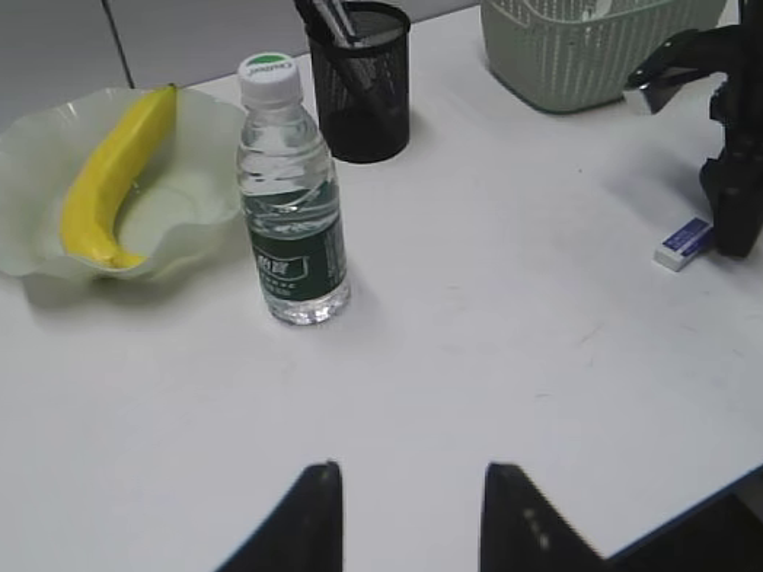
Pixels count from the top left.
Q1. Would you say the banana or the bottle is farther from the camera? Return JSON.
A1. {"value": "banana"}

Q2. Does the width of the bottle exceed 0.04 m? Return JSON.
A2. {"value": true}

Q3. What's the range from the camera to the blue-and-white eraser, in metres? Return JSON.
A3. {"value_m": 0.505}

